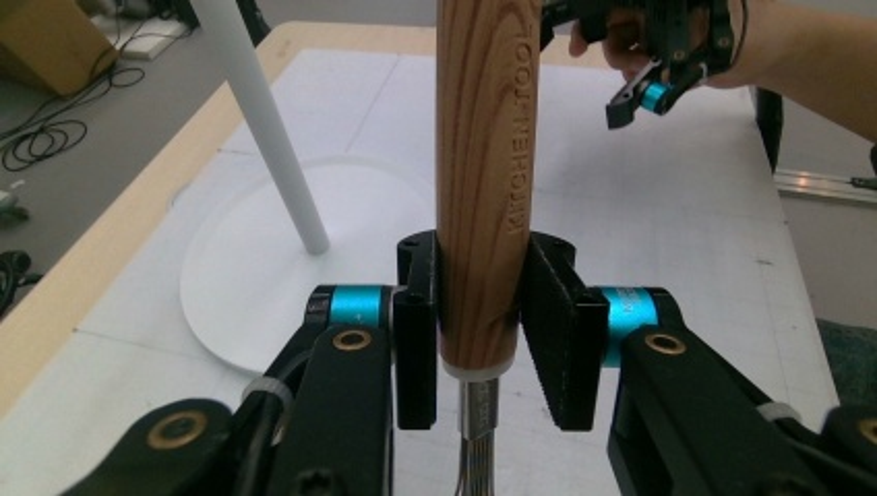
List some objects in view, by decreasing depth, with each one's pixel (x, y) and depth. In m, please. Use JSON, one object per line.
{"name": "white power strip", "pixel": [137, 40], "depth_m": 1.838}
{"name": "cardboard box", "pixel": [52, 46], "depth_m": 1.580}
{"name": "white round base stand", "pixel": [247, 277], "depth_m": 0.333}

